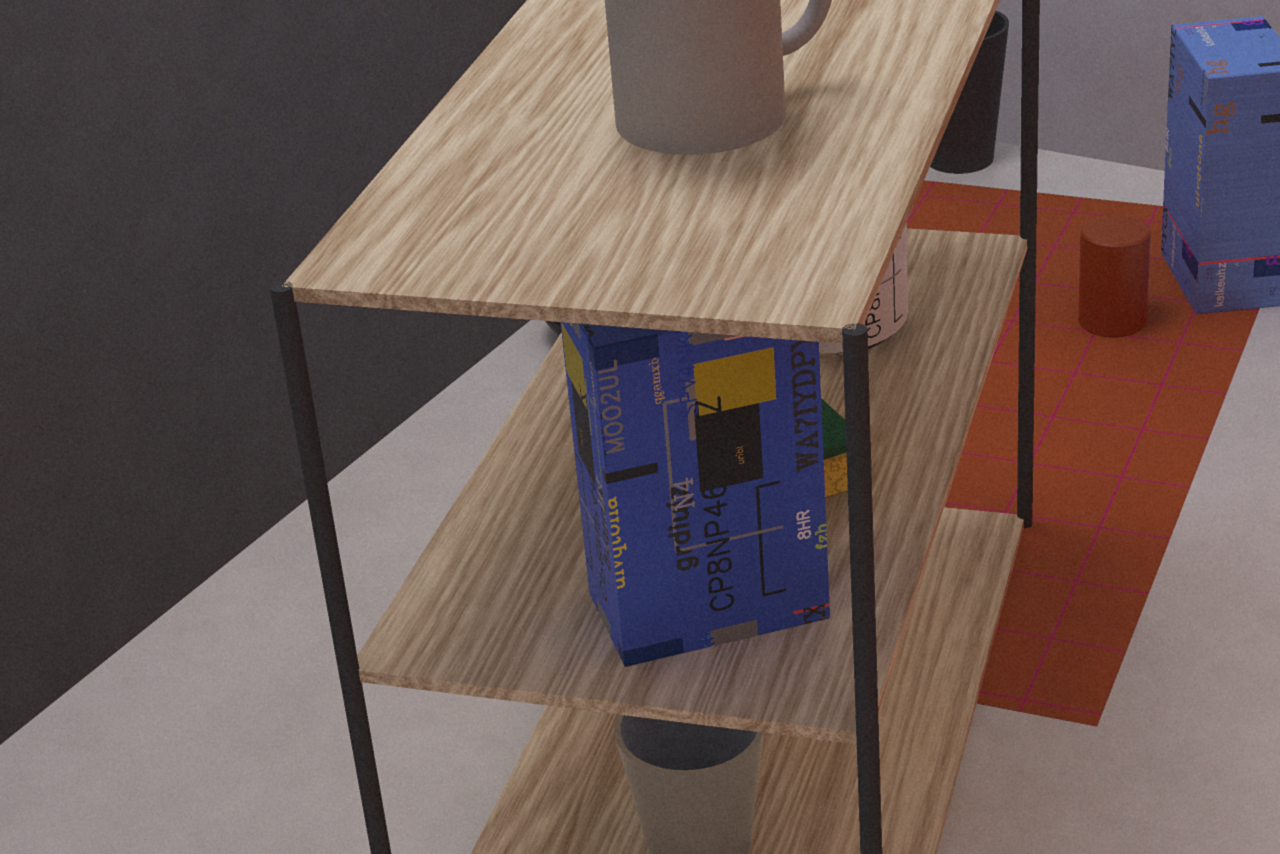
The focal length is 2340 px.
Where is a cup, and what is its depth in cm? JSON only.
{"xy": [691, 796], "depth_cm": 112.5}
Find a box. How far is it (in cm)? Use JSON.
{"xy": [698, 484], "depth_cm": 97.0}
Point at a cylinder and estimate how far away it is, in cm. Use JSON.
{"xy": [1114, 275], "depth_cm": 157.7}
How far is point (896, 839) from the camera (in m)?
1.180
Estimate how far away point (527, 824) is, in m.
1.211
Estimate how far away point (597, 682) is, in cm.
99.9
